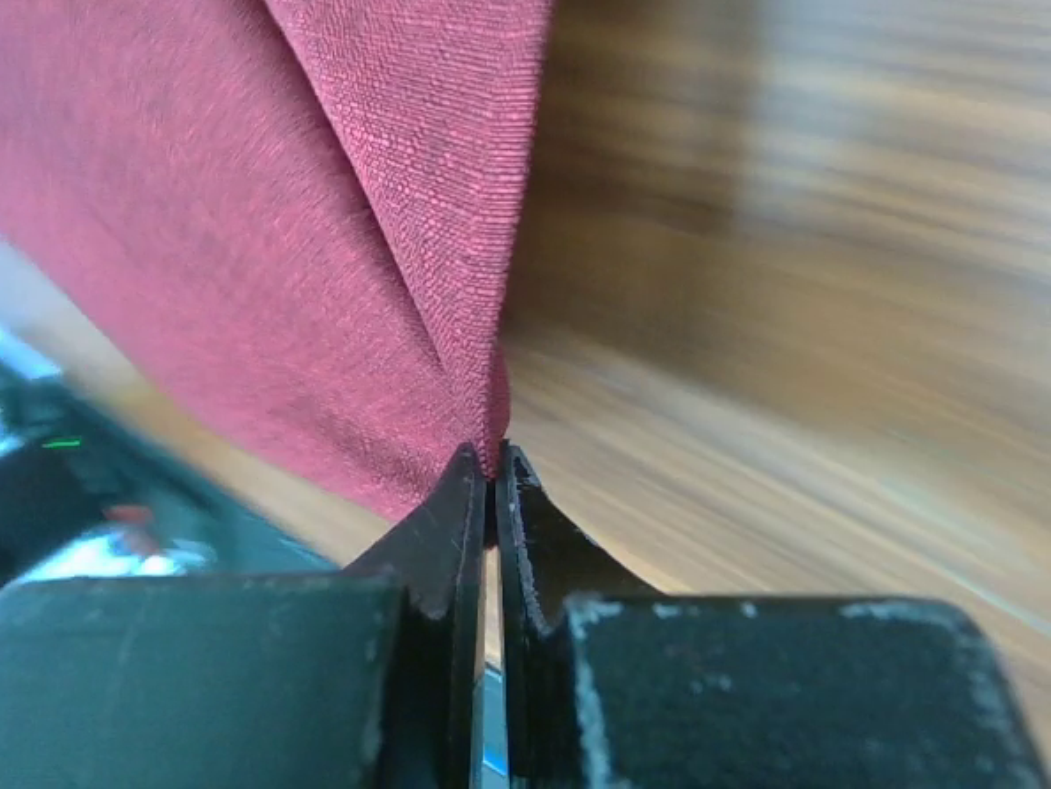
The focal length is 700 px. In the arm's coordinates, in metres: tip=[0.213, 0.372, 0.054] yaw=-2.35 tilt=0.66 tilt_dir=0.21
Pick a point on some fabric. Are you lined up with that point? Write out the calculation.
Fabric: at (255, 144)
Where the gripper would land, going straight down: (591, 366)
Gap right in the image ≈ -0.097 m
Gap up in the image ≈ 0.049 m
Image right, in the arm's axes = (cos(yaw), sin(yaw)) = (cos(-2.35), sin(-2.35)) = (-0.703, -0.711)
Image up, in the arm's axes = (-sin(yaw), cos(yaw)) = (0.711, -0.703)
Move = gap right × image right + gap up × image up = -0.097 × (-0.703, -0.711) + 0.049 × (0.711, -0.703) = (0.103, 0.035) m
Target = tip + move = (0.213, 0.372) + (0.103, 0.035) = (0.316, 0.407) m
Distance to move = √(0.103² + 0.035²) = 0.109 m
Lined up (within 0.02 m)? 0.109 ≥ 0.02, so no
